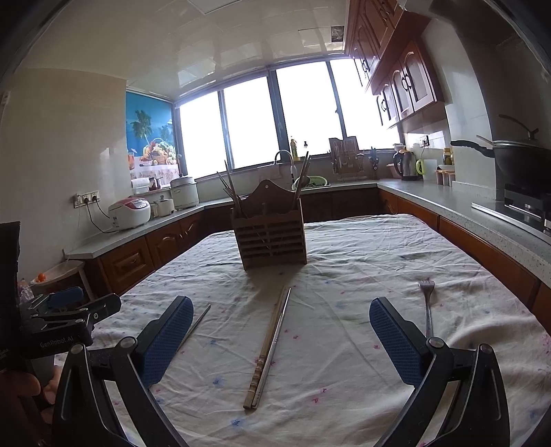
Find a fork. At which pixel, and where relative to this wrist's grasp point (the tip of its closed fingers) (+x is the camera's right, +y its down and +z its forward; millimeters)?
(427,306), offset (202, 60, 98)

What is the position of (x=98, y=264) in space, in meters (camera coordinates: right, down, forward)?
(-0.908, 0.145, 0.767)

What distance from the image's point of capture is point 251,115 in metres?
2.170

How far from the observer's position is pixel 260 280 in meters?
0.405

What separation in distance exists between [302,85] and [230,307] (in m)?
2.445

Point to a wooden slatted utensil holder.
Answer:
(270, 233)

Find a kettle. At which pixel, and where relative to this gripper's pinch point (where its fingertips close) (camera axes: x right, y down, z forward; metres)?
[406, 165], offset (0.966, -0.572, 1.215)

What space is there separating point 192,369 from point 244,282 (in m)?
0.217

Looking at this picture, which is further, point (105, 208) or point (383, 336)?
point (105, 208)

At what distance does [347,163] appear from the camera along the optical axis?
1757 mm

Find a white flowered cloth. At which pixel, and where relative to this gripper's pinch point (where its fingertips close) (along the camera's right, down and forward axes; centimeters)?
(361,275), offset (14.4, 3.4, 22.7)

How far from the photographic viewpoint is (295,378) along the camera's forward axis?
179mm

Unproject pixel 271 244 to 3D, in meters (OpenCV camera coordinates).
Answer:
(-0.017, 0.019, 0.446)

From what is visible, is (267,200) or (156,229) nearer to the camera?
(267,200)

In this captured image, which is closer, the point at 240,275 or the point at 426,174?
the point at 240,275

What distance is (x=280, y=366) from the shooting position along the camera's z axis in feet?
0.649

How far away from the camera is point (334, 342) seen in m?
0.219

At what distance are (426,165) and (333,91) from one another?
4.635 ft

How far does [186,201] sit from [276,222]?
66.17 inches

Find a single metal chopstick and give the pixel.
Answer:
[195,325]

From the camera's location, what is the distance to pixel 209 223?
1796mm

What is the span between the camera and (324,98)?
6.354 ft
